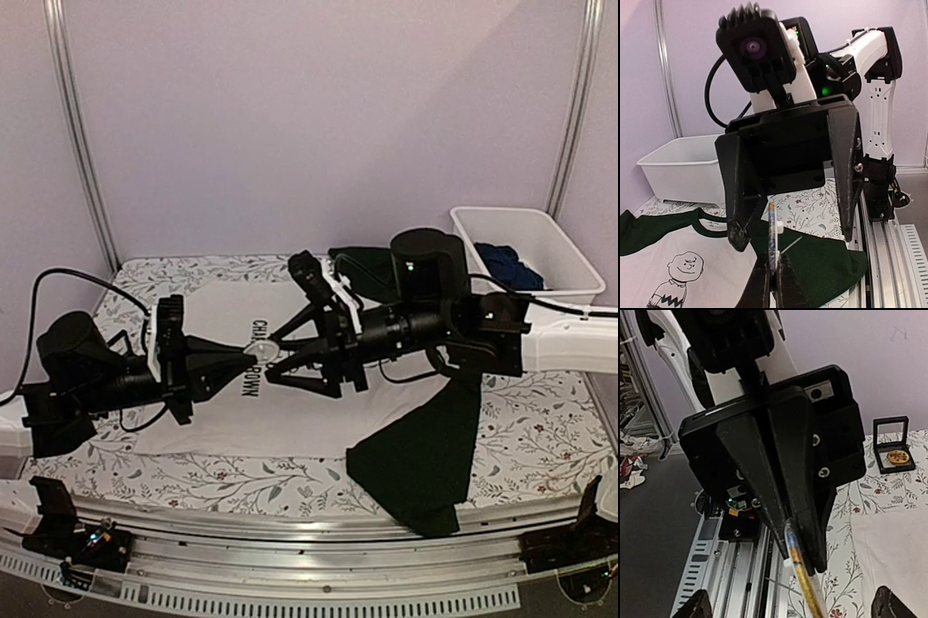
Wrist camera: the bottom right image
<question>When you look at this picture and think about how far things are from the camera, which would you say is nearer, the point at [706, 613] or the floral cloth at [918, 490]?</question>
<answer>The point at [706, 613]</answer>
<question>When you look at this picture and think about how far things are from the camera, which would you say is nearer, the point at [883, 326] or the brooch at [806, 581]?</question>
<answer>The brooch at [806, 581]</answer>
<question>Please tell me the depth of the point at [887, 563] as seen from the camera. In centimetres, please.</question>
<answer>39.1 cm</answer>
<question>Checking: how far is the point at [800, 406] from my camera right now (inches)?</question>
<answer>5.5 in</answer>
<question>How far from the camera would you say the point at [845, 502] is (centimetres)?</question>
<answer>50.3 cm</answer>
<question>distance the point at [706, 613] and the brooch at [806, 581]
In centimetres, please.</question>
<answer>3.6 cm</answer>
